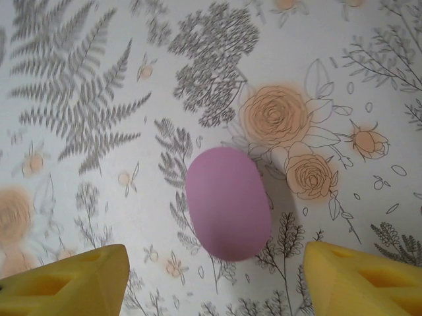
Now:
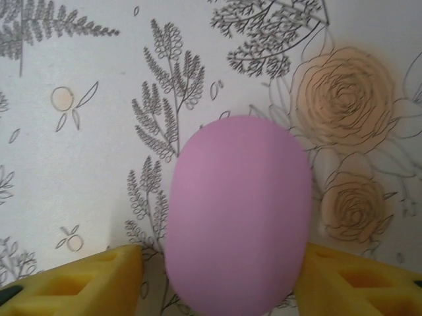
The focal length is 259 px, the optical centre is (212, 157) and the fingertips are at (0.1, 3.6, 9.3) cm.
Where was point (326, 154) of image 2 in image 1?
[276, 151]
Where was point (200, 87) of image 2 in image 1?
[190, 144]
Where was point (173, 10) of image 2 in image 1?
[163, 111]
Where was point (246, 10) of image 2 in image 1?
[199, 94]
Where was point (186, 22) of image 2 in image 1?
[171, 114]
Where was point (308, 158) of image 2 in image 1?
[265, 157]
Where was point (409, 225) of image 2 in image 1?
[352, 173]
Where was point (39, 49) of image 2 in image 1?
[106, 159]
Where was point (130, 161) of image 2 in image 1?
[168, 198]
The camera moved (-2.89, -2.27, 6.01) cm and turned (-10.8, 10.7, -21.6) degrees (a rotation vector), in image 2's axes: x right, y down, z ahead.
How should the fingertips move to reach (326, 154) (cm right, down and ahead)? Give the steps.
Same point in image 1: (276, 151)
Lens distortion: small
Corrected for the turn = (276, 151) rotated by (10.8, -10.7, 21.6) degrees = (235, 118)
Disparity in x = 235 - 326 = -91 px
Pixels from centre = 235 - 212 = 23 px
Depth = (focal length * move right - pixels from centre * move ahead) / disparity = (259 * (-2.89) - 23 * 6.01) / (-91) = (-748.51 - 138.23) / (-91) = -886.74 / (-91) = 9.7 cm
Right of the camera = (x - centre x) * depth / focal length = (326 - 212) * 9.7 / 259 = 4.3 cm
Down from the camera = (y - centre y) * depth / focal length = (154 - 157) * 9.7 / 259 = -0.1 cm
From the fingertips = (right, down, depth) - fingertips = (4.3, -0.1, 9.7) - (0.1, 3.6, 9.3) = (4.2, -3.7, 0.4) cm
Between the fingers? no
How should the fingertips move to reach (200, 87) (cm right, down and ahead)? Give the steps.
Same point in image 1: (190, 144)
Lens distortion: small
Corrected for the turn = (190, 144) rotated by (10.8, -10.7, 21.6) degrees = (156, 77)
Disparity in x = 156 - 200 = -44 px
Pixels from centre = 156 - 212 = -56 px
Depth = (focal length * move right - pixels from centre * move ahead) / disparity = (259 * (-2.89) - (-56) * 6.01) / (-44) = (-748.51 - (-336.56)) / (-44) = -411.95 / (-44) = 9.4 cm
Right of the camera = (x - centre x) * depth / focal length = (200 - 212) * 9.4 / 259 = -0.4 cm
Down from the camera = (y - centre y) * depth / focal length = (87 - 157) * 9.4 / 259 = -2.5 cm
From the fingertips = (right, down, depth) - fingertips = (-0.4, -2.5, 9.4) - (0.1, 3.6, 9.3) = (-0.5, -6.1, 0.1) cm
Between the fingers? no
